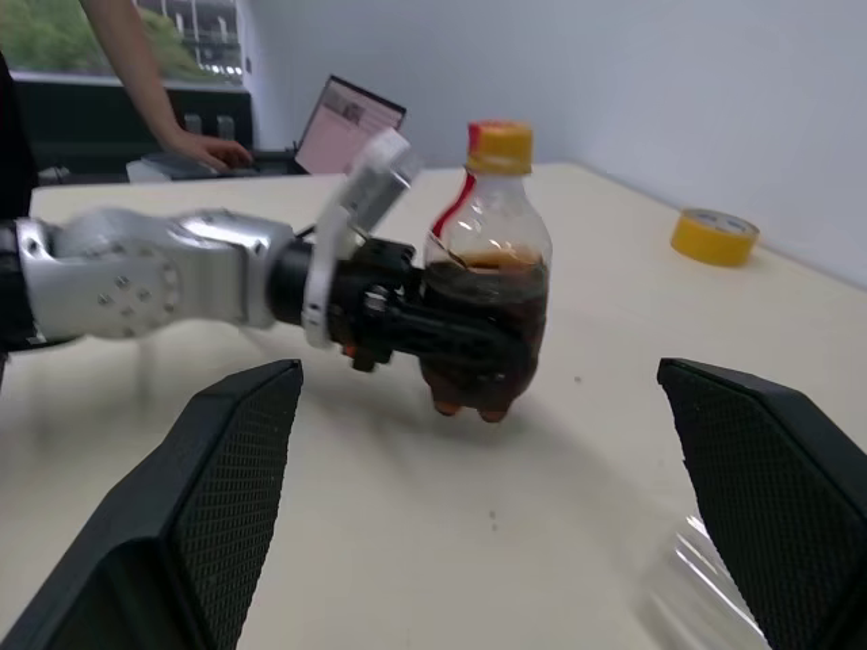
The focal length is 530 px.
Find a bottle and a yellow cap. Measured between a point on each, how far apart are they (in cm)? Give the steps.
Bottle: at (489, 243), depth: about 25.1 cm
Yellow cap: at (501, 145), depth: about 23.8 cm
Gap across the image: about 4.2 cm
Depth gap = 25.1 - 23.8 = 1.3 cm
Straight-line distance = sqrt(gap across the image^2 + depth gap^2) = sqrt(4.2^2 + 1.3^2) = 4.4 cm
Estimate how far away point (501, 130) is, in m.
0.237
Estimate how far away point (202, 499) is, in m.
0.062
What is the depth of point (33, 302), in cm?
23.2
